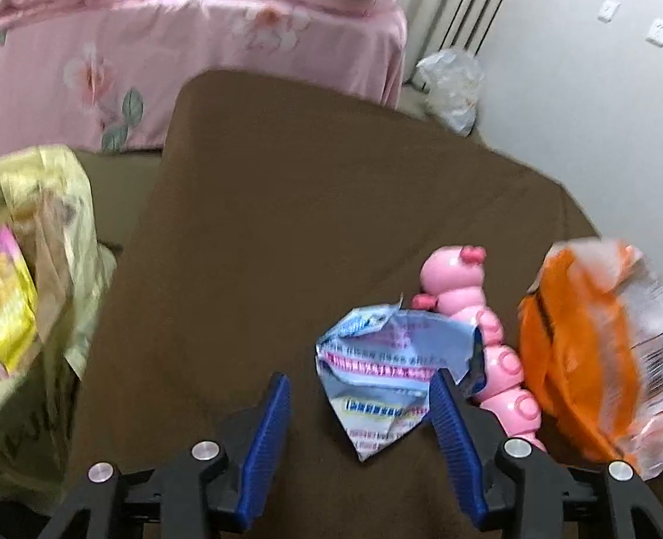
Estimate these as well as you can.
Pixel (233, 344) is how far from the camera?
About 14.6 centimeters.
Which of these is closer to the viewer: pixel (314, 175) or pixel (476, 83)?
Pixel (314, 175).
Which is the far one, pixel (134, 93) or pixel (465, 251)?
Pixel (134, 93).
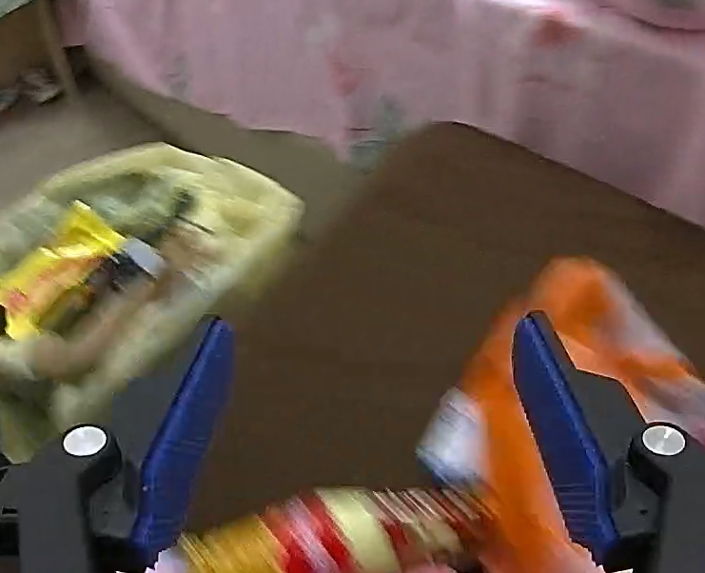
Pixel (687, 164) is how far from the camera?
About 39.5 centimeters.
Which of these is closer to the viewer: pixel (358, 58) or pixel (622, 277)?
Pixel (622, 277).
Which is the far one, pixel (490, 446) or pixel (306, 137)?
Pixel (306, 137).
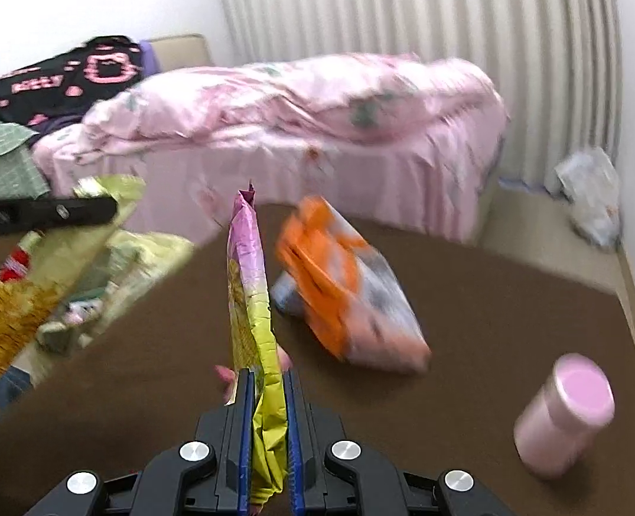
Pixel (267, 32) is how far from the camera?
About 236.6 centimeters.
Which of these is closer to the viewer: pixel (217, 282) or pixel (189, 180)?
Pixel (217, 282).
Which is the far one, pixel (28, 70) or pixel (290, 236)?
Pixel (28, 70).
